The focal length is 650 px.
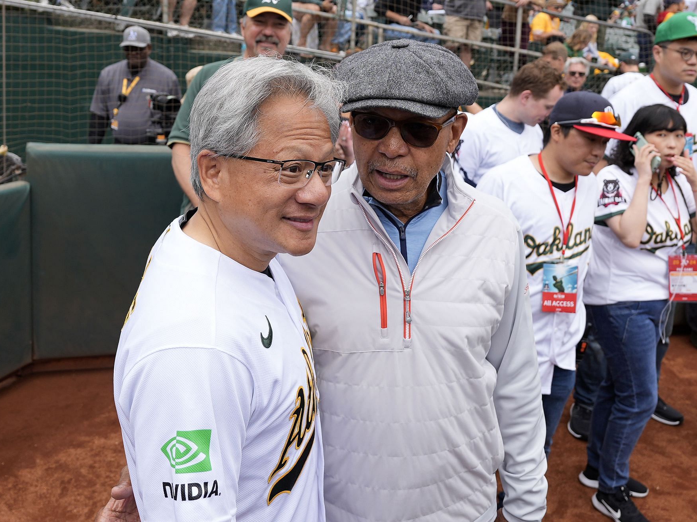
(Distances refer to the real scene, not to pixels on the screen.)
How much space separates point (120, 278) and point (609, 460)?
3.59 meters

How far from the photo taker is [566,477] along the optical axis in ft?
13.0

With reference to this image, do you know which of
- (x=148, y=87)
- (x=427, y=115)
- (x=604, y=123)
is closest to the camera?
(x=427, y=115)

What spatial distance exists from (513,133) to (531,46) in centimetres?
593

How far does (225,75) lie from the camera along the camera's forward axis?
1.35m

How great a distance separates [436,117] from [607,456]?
2.64 meters

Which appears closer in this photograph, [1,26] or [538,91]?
[538,91]

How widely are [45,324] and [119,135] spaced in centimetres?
173

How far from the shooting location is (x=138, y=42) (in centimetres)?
570

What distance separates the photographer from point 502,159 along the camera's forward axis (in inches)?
165

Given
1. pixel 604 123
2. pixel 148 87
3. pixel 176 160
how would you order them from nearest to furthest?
pixel 604 123 < pixel 176 160 < pixel 148 87

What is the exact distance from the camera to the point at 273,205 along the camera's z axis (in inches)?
53.1

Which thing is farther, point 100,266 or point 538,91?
point 100,266

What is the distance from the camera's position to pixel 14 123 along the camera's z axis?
6184mm

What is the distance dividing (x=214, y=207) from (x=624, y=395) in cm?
277

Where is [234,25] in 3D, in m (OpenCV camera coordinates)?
(-1.27, -2.62, 7.23)

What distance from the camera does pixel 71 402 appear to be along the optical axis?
180 inches

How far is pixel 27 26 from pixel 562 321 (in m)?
5.94

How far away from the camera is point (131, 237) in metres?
4.95

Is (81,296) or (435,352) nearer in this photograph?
(435,352)

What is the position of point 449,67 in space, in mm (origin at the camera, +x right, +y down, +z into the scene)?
(258, -497, 1671)

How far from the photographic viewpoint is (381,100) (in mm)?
1606

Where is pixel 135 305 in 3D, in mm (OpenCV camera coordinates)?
(-430, 91, 1309)
